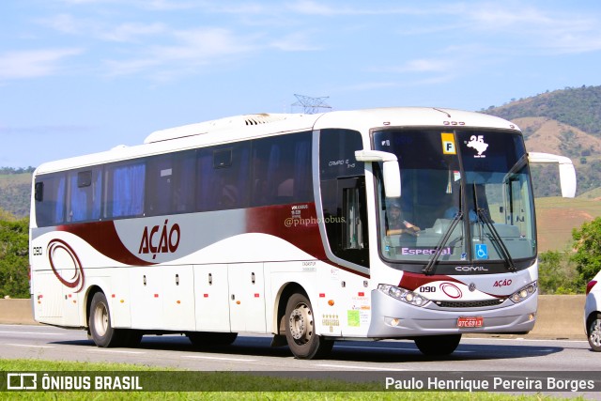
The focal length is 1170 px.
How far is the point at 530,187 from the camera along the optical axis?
727 inches

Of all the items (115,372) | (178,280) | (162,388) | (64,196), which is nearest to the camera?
(162,388)

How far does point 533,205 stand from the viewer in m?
18.5

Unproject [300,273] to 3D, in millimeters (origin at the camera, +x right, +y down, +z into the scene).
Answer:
(-8, 1192, 19109)

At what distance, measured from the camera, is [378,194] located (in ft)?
57.4

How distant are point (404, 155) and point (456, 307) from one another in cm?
242

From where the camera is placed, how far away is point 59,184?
2745 cm

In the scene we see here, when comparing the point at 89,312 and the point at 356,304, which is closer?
the point at 356,304

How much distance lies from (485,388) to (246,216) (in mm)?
7989

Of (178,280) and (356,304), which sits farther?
(178,280)

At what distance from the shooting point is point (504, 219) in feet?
59.0

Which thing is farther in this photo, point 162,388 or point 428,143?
point 428,143

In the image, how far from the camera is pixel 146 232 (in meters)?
23.8

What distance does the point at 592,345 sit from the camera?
63.7ft

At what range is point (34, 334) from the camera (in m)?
33.9

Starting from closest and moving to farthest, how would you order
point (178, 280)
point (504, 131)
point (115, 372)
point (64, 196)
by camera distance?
1. point (115, 372)
2. point (504, 131)
3. point (178, 280)
4. point (64, 196)

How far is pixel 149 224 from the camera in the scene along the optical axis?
23734mm

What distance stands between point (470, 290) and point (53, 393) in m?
6.94

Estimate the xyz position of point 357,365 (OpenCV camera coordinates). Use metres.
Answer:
(0.85, 2.46, 17.50)

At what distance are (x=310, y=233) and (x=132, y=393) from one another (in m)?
6.53

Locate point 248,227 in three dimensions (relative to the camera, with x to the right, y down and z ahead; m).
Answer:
(-0.91, 0.47, 20.47)

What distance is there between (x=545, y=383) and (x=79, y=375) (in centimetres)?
606

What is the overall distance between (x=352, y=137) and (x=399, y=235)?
1777mm
